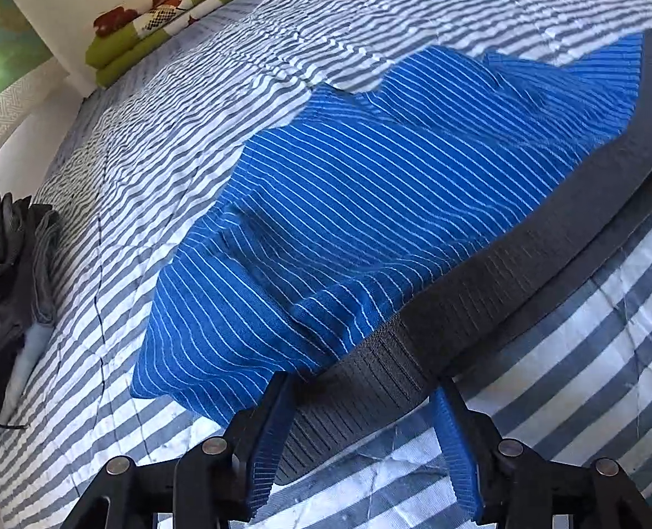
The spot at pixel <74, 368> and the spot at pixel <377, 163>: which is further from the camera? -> Looks like the spot at pixel <74, 368>.
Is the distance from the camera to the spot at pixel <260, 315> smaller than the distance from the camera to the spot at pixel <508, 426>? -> no
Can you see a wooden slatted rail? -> no
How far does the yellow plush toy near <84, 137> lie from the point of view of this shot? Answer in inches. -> I can't see the yellow plush toy here.
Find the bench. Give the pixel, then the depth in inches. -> I don't see the bench anywhere in the frame.
